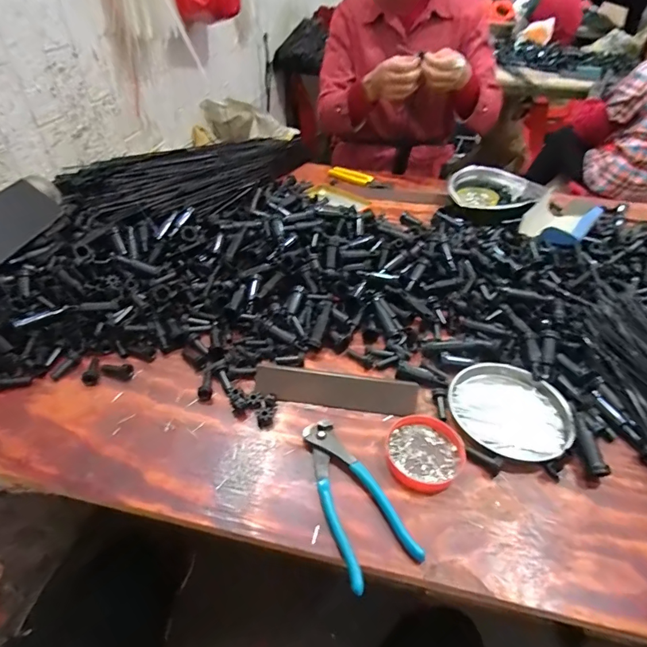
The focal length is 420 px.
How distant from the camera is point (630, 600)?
14.03 inches

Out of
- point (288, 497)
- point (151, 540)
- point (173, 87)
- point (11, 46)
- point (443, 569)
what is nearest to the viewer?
point (443, 569)

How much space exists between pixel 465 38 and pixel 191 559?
1517mm

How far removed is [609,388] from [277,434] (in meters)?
0.409

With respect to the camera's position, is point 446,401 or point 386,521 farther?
point 446,401

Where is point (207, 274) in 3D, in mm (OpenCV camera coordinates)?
(-183, -77, 655)

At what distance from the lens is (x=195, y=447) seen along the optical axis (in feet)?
1.473

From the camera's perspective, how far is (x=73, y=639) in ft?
3.059

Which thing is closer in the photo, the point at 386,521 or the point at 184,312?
the point at 386,521

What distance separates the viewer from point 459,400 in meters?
0.502

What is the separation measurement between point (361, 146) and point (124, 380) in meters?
1.011

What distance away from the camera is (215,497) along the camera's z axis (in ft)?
1.332

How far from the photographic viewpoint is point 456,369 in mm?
536

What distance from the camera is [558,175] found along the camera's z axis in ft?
6.792

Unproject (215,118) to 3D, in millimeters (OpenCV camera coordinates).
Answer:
(-368, -699, 1412)

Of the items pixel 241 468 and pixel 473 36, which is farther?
pixel 473 36

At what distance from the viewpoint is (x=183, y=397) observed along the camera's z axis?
1.617 ft

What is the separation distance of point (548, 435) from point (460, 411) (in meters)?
0.100

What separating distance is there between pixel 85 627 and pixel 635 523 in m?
1.131

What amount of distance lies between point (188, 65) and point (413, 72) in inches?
25.87

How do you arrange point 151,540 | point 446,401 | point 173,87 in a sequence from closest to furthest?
point 446,401 → point 151,540 → point 173,87

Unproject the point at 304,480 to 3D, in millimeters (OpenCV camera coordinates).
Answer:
(-19, 158, 419)

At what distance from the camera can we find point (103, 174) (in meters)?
0.816
